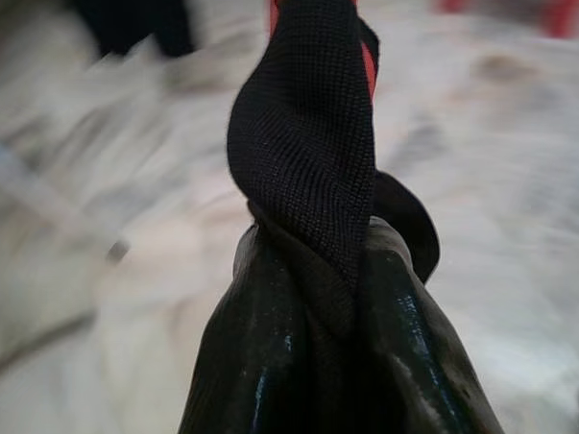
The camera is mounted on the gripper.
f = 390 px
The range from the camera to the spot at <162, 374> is 30.1 inches.
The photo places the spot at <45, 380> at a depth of 31.4 inches.
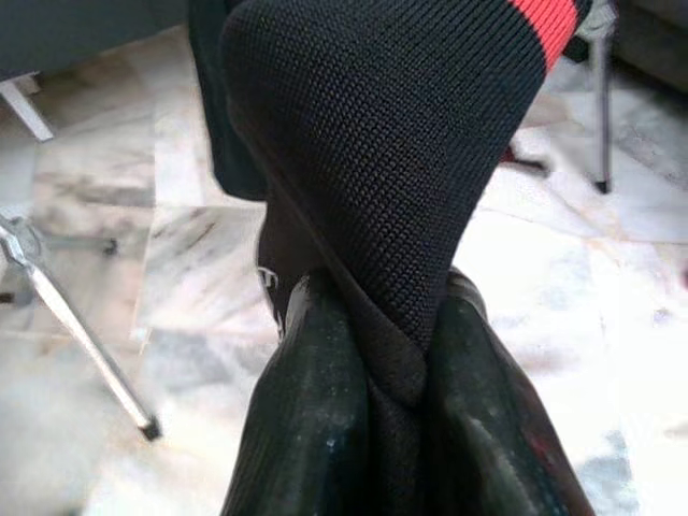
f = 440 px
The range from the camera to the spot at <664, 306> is 32.3 inches.
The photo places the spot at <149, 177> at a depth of 41.2 inches.
